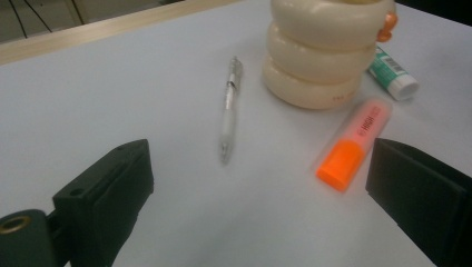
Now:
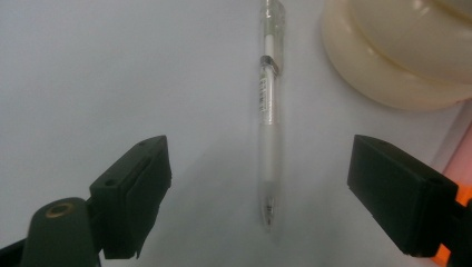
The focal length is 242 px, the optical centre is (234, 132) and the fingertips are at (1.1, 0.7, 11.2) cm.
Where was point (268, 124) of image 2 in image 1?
[228, 109]
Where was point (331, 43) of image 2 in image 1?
[269, 81]
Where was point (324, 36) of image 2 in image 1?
[264, 79]
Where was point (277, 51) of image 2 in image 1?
[236, 81]
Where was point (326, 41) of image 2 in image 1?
[266, 81]
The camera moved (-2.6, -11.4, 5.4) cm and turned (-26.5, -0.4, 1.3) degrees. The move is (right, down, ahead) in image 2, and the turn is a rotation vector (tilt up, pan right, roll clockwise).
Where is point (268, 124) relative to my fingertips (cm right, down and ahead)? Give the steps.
In image 1: (228, 109)
Lens distortion: small
With the camera's turn undone = (228, 109) rotated by (26.5, 0.4, -1.3) degrees = (227, -19)
Parallax in y = -19 − 124 = -143 px
Pixels from centre = -19 − 132 = -151 px
Depth = (focal length × move down − pixels from centre × move ahead) / parallax = (242 × (-11.4) − (-151) × 5.4) / (-143) = (-2758.8 − (-815.4)) / (-143) = -1943.4 / (-143) = 13.6 cm
Right of the camera = (x − centre x) × depth / focal length = (268 − 234) × 13.6 / 242 = 1.9 cm
Down from the camera = (y − centre y) × depth / focal length = (124 − 132) × 13.6 / 242 = -0.4 cm
Offset = (right, down, depth) − fingertips = (1.9, -0.4, 13.6) − (1.1, 0.7, 11.2) = (0.8, -1.1, 2.4) cm
Between the fingers? no
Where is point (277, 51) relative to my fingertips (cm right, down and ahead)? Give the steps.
In image 1: (236, 81)
Lens distortion: small
With the camera's turn undone = (236, 81) rotated by (26.5, 0.4, -1.3) degrees = (235, -60)
Parallax in y = -60 − 51 = -111 px
Pixels from centre = -60 − 132 = -192 px
Depth = (focal length × move down − pixels from centre × move ahead) / parallax = (242 × (-11.4) − (-192) × 5.4) / (-111) = (-2758.8 − (-1036.8)) / (-111) = -1722 / (-111) = 15.5 cm
Right of the camera = (x − centre x) × depth / focal length = (277 − 234) × 15.5 / 242 = 2.8 cm
Down from the camera = (y − centre y) × depth / focal length = (51 − 132) × 15.5 / 242 = -5.2 cm
Offset = (right, down, depth) − fingertips = (2.8, -5.2, 15.5) − (1.1, 0.7, 11.2) = (1.7, -5.9, 4.3) cm
Between the fingers? no
